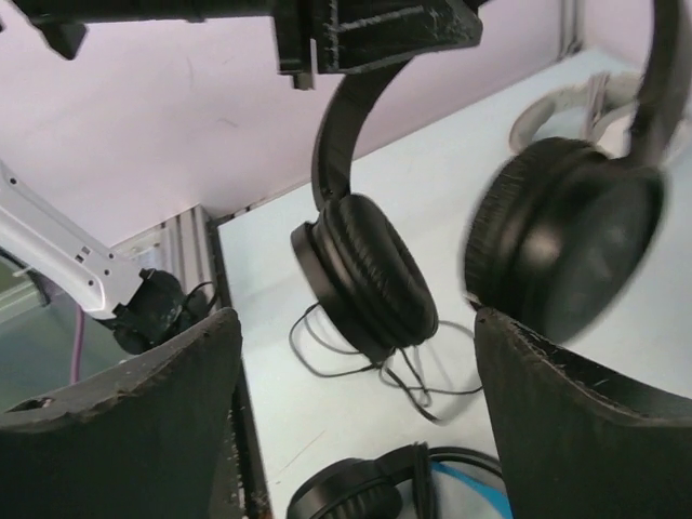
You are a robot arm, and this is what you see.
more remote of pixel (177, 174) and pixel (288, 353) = Pixel (177, 174).
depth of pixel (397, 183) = 27.9 inches.
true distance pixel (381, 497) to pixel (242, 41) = 24.4 inches.
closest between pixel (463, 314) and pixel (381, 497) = Pixel (381, 497).
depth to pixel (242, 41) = 26.7 inches.
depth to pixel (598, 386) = 3.2 inches.
